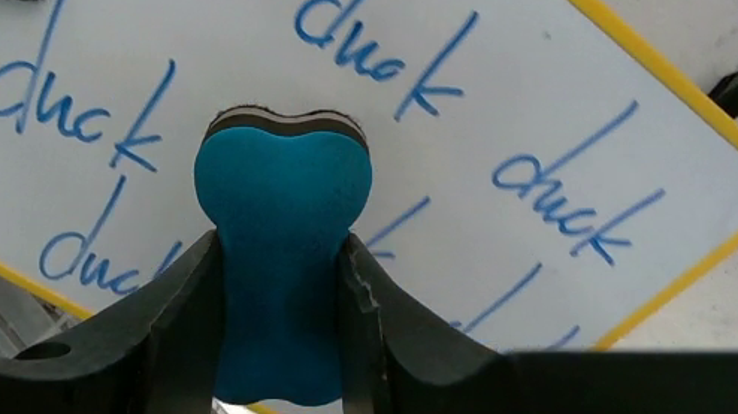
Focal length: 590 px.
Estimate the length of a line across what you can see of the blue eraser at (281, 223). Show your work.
Actual size: about 6.6 cm
Opposite edges: (277, 397), (284, 116)
Size in pixels = sqrt((284 - 277)^2 + (397 - 116)^2) = 281 px
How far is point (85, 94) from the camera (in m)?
0.194
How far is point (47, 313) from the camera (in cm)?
37.7
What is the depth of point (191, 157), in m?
0.205
